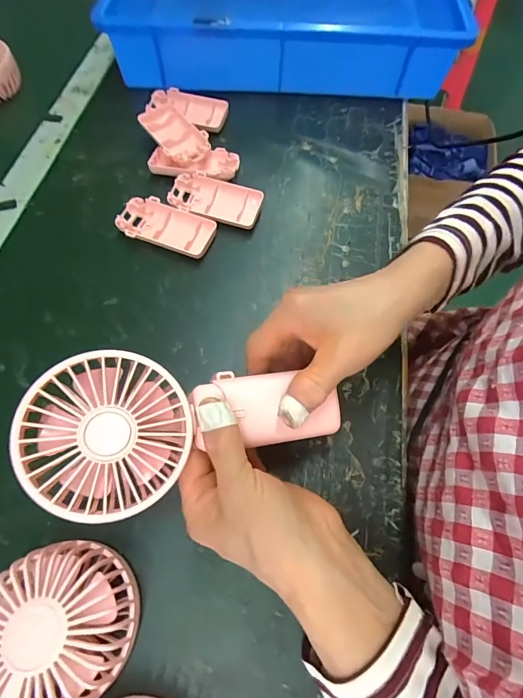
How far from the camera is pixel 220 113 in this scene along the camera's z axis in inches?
17.49

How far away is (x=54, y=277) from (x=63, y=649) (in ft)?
0.963

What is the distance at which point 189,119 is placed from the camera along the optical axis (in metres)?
0.469

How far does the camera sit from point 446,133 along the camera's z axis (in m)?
1.233

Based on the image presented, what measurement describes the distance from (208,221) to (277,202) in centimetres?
8.6

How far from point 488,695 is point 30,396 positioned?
240 millimetres

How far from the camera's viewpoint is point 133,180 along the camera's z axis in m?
0.413

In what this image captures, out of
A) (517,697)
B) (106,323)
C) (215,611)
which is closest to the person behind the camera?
(517,697)

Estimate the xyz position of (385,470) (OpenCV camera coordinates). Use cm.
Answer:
(9.6, 9.4, 28.6)

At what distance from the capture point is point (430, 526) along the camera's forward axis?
0.209 meters

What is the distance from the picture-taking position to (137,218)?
15.19 inches

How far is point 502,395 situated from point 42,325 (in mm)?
351

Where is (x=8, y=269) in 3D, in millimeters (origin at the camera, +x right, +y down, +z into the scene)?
(-245, -77, 358)

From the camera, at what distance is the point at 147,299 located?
347 millimetres

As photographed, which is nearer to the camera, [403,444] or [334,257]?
[403,444]

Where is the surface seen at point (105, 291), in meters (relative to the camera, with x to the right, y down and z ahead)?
(-0.147, -0.054, 0.349)

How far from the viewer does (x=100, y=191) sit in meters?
0.405

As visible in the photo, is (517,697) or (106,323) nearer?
(517,697)

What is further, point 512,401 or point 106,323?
point 106,323

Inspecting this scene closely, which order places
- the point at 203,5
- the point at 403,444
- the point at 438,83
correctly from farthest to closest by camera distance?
the point at 203,5 > the point at 438,83 > the point at 403,444

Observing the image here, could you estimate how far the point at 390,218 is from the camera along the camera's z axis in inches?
15.53

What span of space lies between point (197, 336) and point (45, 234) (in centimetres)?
20.1

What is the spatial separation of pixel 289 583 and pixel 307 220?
0.333 metres
